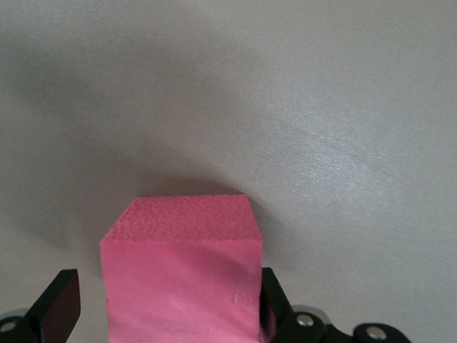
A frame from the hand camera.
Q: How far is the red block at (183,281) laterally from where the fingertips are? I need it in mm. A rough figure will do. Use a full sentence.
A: To line the gripper up with the red block at (183,281), it needs to move 8 mm to the right.
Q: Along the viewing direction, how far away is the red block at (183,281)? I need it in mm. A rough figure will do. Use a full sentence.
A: The estimated depth of the red block at (183,281) from the camera is 120 mm.
